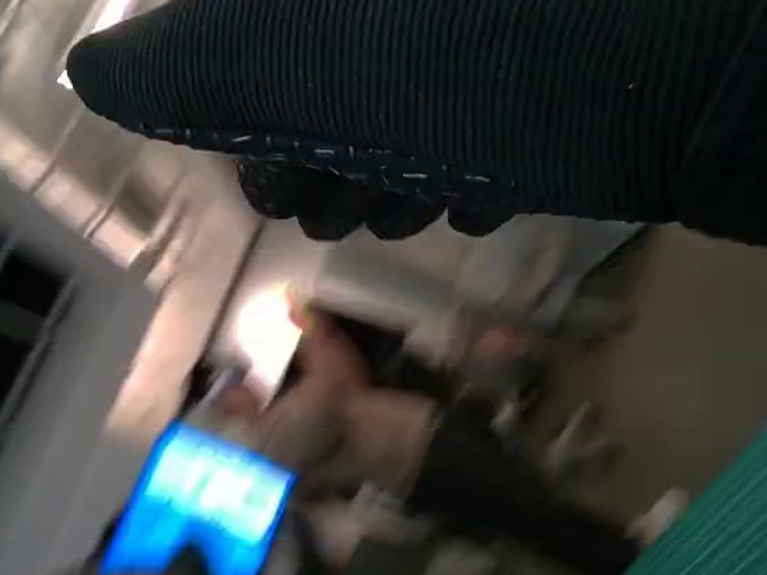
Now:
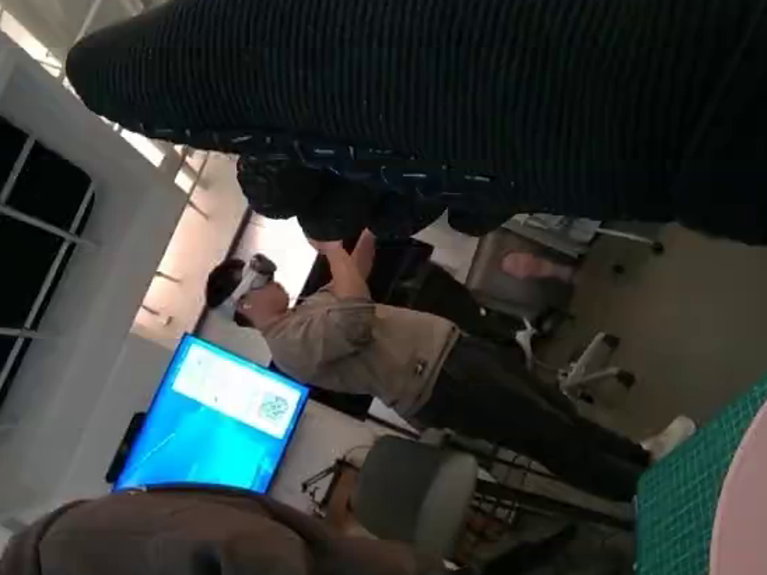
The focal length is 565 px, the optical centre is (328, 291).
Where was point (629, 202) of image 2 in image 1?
on the gripper
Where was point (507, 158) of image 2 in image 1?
on the gripper
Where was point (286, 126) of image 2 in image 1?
on the gripper
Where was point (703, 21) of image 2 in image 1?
on the gripper
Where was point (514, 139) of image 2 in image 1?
on the gripper
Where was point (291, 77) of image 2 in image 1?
on the gripper
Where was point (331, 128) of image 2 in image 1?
on the gripper
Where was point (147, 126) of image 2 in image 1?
on the gripper
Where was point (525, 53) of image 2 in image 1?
on the gripper
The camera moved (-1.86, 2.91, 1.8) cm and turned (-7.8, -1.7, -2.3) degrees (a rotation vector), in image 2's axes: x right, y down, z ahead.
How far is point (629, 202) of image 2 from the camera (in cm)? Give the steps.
Match in image 1: it moves with the camera, so can't triangulate
Estimated depth: about 6.5 cm
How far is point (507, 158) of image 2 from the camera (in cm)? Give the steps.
Match in image 1: it moves with the camera, so can't triangulate
Estimated depth: about 6.8 cm
